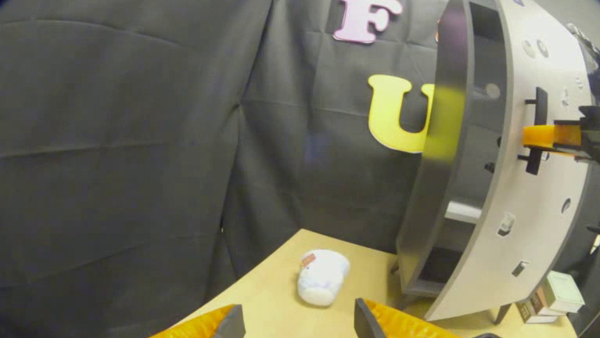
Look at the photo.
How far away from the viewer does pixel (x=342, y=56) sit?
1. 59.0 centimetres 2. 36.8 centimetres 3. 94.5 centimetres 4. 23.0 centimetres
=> 3
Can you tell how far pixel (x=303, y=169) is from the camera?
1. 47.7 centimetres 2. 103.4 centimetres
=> 2
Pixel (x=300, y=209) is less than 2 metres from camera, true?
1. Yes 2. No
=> 1
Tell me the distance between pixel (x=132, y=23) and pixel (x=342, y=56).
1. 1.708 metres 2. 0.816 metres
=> 2
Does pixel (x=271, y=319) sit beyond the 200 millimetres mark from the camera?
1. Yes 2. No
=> 1
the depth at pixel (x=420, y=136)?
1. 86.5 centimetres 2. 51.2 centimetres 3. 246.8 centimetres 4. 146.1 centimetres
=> 1
